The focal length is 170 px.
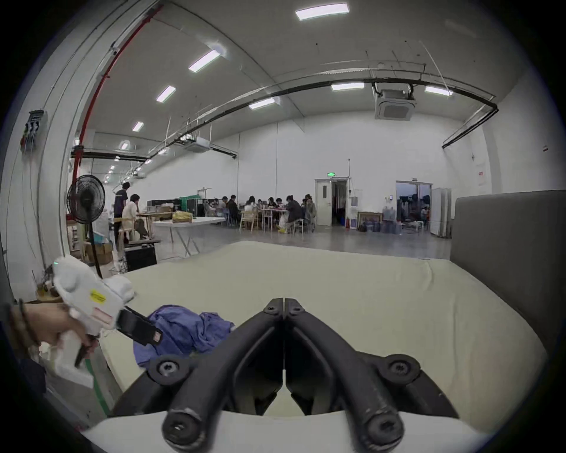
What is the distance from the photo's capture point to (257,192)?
8318mm

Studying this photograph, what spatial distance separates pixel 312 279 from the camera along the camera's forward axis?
0.828 meters

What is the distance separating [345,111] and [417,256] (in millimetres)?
6660

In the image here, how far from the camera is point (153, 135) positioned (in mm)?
6625

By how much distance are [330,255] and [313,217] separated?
4570 millimetres

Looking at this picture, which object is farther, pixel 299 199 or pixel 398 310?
pixel 299 199

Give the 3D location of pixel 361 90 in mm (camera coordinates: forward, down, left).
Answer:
(4385, -5014, -2898)

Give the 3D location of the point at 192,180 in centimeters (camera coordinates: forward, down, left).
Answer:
(1017.6, -319.9, 624.5)

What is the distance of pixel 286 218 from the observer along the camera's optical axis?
5103 millimetres

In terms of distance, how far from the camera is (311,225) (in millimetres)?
5810

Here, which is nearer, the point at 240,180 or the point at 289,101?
the point at 289,101

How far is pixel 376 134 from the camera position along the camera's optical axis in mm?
5676

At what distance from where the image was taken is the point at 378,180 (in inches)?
233.63

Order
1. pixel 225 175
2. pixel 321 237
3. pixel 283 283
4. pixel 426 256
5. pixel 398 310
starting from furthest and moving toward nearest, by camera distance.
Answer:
pixel 225 175 > pixel 321 237 > pixel 426 256 > pixel 283 283 > pixel 398 310

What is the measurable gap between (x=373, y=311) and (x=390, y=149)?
24.185 feet

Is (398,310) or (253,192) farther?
(253,192)

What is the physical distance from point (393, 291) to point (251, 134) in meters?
9.431

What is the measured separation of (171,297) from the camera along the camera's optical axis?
55.9cm

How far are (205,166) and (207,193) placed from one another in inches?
72.77

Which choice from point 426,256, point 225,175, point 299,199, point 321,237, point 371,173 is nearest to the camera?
point 426,256

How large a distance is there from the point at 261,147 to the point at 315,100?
362.6cm

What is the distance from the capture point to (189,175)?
1019.9cm

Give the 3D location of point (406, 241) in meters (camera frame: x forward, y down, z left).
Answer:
(4.196, 0.442, -3.738)
